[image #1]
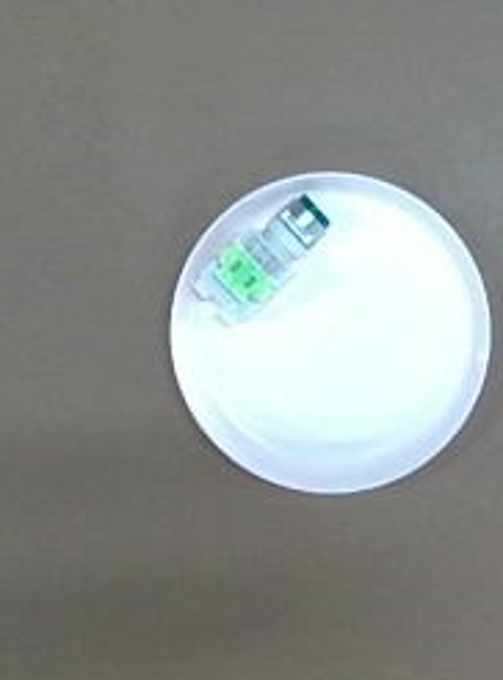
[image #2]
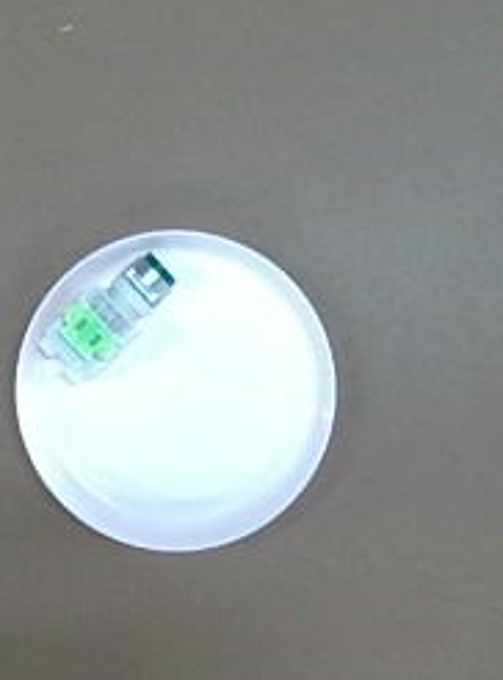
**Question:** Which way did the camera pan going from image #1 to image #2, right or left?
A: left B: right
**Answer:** B

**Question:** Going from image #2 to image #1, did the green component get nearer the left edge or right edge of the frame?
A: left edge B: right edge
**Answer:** B

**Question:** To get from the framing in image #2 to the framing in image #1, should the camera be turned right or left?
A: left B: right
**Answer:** A

